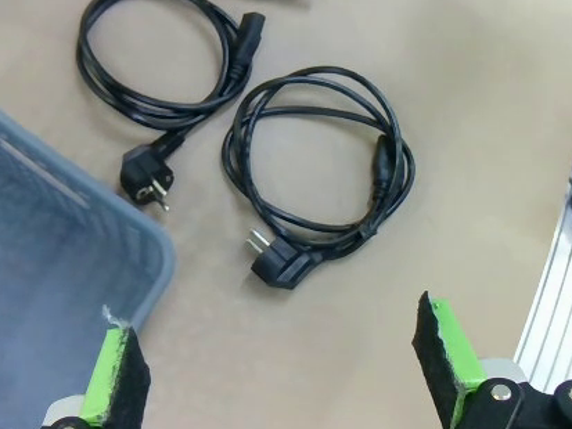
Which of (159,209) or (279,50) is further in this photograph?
(279,50)

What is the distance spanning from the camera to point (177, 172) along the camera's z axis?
15.58 inches

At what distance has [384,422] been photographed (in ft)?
1.246

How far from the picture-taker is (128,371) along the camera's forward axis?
0.121m

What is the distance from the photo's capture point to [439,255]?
427 mm

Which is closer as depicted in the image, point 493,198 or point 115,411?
point 115,411

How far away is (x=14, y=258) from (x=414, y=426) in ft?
1.143

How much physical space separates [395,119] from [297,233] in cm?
13.0

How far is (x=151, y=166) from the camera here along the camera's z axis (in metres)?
0.362

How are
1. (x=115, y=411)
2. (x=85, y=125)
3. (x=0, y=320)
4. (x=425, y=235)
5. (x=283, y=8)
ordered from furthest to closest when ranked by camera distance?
1. (x=283, y=8)
2. (x=425, y=235)
3. (x=85, y=125)
4. (x=0, y=320)
5. (x=115, y=411)

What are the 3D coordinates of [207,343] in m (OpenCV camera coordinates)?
(-0.059, 0.098, 0.368)

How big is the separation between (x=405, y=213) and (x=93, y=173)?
0.865 feet

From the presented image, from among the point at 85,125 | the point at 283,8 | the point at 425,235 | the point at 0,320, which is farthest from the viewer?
the point at 283,8

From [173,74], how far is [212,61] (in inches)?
1.44

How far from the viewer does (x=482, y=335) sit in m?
0.417

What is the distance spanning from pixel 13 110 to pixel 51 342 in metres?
0.196

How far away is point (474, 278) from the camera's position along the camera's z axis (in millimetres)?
429

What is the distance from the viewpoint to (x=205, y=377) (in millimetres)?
361

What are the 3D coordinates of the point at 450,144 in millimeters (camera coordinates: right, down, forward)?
(157, -66, 459)

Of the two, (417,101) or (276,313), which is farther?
(417,101)

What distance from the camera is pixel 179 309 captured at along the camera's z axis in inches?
14.56

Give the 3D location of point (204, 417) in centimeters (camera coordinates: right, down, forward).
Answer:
(-6.1, 15.2, 35.3)

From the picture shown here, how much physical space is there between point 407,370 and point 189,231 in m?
0.211
